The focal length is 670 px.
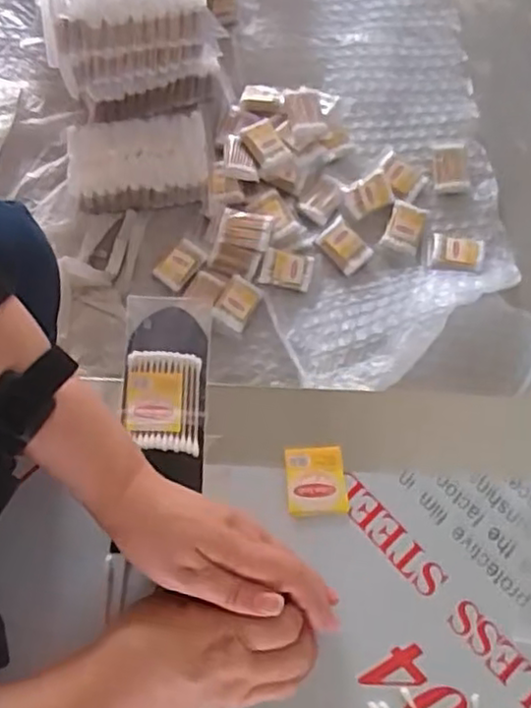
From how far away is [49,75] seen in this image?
1.044 meters

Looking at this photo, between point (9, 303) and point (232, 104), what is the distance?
0.762 metres

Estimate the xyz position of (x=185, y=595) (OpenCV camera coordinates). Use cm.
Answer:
(-4.9, 14.2, 39.7)

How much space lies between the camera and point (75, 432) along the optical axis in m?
0.385

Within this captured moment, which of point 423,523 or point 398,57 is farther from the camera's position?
point 398,57

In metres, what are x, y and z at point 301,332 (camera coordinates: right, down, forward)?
(0.048, -0.032, 0.981)

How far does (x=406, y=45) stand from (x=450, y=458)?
33.48 inches

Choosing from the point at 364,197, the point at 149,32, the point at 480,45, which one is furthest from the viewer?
the point at 480,45

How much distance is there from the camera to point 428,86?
3.630 ft

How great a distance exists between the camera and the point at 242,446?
0.485 metres

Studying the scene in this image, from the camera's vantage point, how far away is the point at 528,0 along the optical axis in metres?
1.175

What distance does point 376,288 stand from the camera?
990 mm

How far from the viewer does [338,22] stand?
3.605ft

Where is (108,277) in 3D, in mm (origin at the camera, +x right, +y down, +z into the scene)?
(-228, -111, 948)

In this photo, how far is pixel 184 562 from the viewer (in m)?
0.385

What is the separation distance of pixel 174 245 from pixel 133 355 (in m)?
0.524

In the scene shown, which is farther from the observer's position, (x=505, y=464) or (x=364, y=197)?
(x=364, y=197)

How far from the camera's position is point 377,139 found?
3.521 ft

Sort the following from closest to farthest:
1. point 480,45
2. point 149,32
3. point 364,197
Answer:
point 149,32, point 364,197, point 480,45

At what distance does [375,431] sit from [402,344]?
0.463 m

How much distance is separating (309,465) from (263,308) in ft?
1.718

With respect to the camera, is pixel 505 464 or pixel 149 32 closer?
pixel 505 464

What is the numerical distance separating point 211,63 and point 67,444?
789 mm
